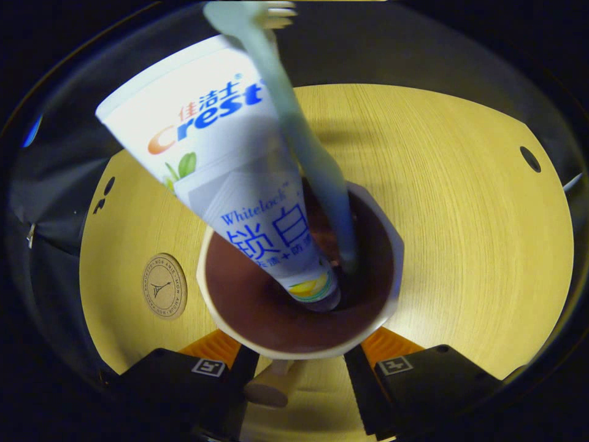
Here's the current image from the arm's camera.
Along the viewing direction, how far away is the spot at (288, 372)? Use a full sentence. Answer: The spot at (288, 372) lies at roughly 0.132 meters from the camera.
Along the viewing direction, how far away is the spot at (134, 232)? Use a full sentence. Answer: The spot at (134, 232) lies at roughly 0.230 meters from the camera.
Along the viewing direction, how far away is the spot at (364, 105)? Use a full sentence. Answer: The spot at (364, 105) lies at roughly 0.201 meters from the camera.
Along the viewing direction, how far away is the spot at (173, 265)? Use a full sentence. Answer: The spot at (173, 265) lies at roughly 0.192 meters from the camera.
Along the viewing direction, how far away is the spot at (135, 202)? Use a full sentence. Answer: The spot at (135, 202) lies at roughly 0.250 meters from the camera.
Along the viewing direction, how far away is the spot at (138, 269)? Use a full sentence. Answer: The spot at (138, 269) lies at roughly 0.206 meters from the camera.
